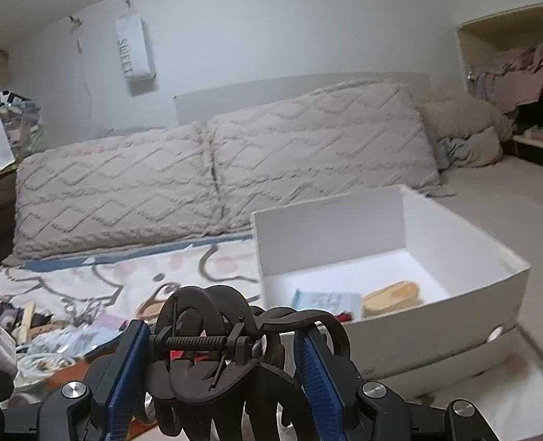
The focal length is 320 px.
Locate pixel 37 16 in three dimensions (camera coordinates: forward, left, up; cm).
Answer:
(92.8, 96.8, 94.6)

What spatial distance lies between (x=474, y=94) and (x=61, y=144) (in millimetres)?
1966

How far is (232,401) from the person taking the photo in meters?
0.088

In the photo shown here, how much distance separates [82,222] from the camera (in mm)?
778

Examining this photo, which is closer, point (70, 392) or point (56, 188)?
point (70, 392)

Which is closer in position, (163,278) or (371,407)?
(371,407)

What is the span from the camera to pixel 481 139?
1.003 metres

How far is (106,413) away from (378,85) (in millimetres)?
1069

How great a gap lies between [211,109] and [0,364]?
1.280 meters

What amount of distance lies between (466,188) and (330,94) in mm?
499

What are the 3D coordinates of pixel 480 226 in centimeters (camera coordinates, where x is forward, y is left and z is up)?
(60.5, -46.3, -0.4)

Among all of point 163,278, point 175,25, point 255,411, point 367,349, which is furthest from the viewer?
point 175,25

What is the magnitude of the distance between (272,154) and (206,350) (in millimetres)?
818

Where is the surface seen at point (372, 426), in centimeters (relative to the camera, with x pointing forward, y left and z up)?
(6.4, -2.6, -4.8)

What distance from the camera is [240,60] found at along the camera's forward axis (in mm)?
1221

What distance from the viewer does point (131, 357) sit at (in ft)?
0.269

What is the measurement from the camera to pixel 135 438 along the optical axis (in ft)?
0.797

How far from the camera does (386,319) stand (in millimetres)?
220

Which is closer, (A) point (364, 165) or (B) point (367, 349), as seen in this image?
(B) point (367, 349)

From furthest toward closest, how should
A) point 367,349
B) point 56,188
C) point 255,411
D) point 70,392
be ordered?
point 56,188 > point 367,349 > point 255,411 > point 70,392

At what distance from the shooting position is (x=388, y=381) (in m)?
0.241

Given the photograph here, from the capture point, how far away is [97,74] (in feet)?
3.853

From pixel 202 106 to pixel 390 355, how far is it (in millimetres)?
1249
